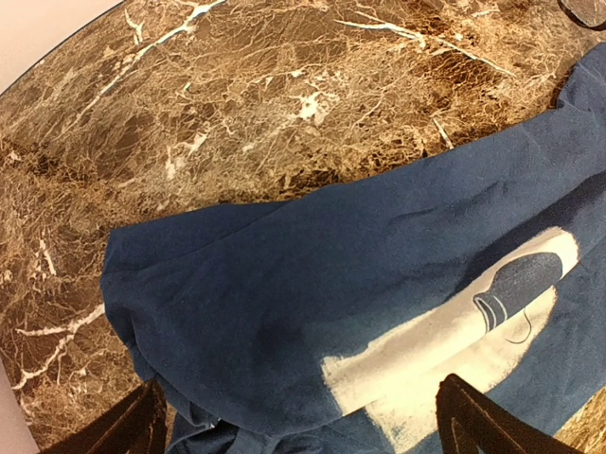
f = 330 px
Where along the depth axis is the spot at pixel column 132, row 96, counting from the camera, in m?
0.250 meters
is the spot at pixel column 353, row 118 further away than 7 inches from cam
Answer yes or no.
yes
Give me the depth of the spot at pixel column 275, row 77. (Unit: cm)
24.0 centimeters
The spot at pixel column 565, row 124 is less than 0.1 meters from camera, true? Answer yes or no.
no
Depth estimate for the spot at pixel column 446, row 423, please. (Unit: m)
0.083 meters
